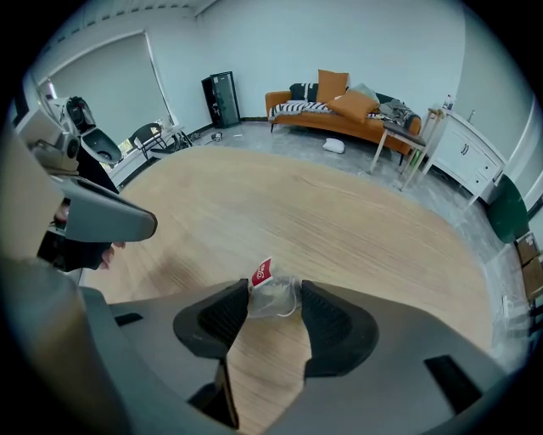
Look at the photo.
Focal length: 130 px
- Give me the depth of the surface at (277, 216). Reply in plain English.
- The camera is 15.4 cm from the surface at (277, 216).
- Looking at this photo, what's the depth of the surface at (326, 264)? Reply in plain English.
- The depth is 11.4 cm.
- Depth reading at the surface at (299, 150)? Reply in plain English.
- I'd say 118.7 cm.
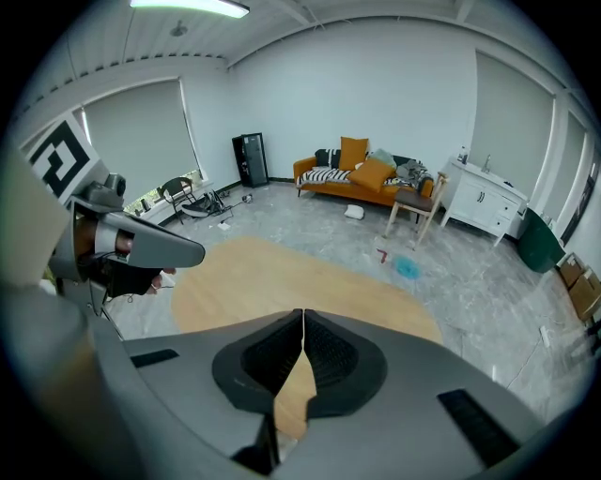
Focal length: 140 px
- Give me the depth of the orange sofa at (362, 191). Reply in plain English.
- The camera is 149.4 cm from the orange sofa at (362, 191).
- Looking at this photo, what's the depth of the surface at (339, 251)? Reply in plain English.
- The depth is 117.8 cm.
- Depth reading at the surface at (310, 114)? Reply in plain English.
- I'd say 174.0 cm.
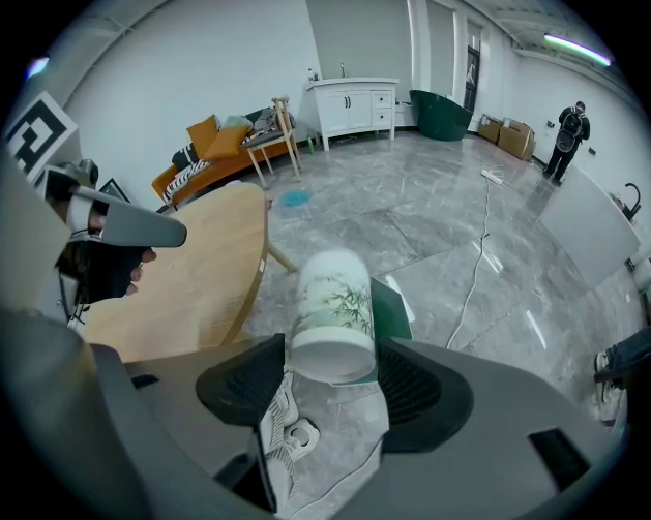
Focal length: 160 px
- Give me the depth of the surface at (243, 244). Reply in plain English.
- The camera is 20.8 cm from the surface at (243, 244).
- Looking at this photo, what's the depth of the surface at (290, 176)? Reply in plain English.
- The depth is 135.3 cm.
- Depth reading at the surface at (353, 158)? Reply in plain English.
- I'd say 138.6 cm.
